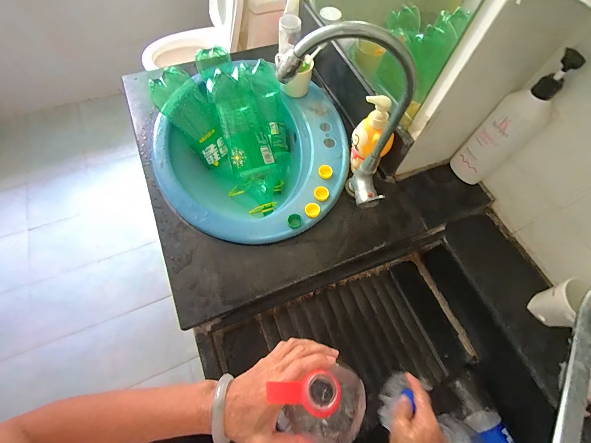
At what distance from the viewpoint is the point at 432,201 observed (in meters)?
0.619

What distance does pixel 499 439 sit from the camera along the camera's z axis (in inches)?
24.02

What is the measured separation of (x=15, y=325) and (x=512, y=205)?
6.421ft

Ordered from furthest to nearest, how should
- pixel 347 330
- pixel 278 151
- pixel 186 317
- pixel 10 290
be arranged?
pixel 10 290 → pixel 278 151 → pixel 347 330 → pixel 186 317

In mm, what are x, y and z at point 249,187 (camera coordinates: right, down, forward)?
(-120, -87, 708)

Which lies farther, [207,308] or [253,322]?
[253,322]

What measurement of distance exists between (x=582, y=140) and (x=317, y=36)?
49.4cm

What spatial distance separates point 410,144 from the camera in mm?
548

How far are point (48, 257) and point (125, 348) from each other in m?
0.710

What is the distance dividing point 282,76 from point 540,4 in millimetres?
337

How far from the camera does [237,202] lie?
0.738 metres

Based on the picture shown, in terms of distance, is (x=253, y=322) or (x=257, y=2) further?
(x=257, y=2)

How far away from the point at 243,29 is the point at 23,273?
1643 millimetres

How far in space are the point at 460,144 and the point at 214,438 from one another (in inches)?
28.14

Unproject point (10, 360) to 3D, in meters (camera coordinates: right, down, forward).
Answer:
(-1.253, 0.611, 1.201)

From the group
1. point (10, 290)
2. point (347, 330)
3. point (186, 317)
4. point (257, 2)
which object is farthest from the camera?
point (10, 290)

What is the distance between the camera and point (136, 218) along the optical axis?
165.9cm

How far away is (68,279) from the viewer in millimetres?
1314

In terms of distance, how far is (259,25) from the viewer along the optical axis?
1.216 metres

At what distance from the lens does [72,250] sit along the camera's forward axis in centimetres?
151.2

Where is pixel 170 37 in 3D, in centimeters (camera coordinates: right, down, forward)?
(-64.2, -94.8, 140.3)

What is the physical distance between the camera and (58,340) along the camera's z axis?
1.236m

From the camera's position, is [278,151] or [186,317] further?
[278,151]
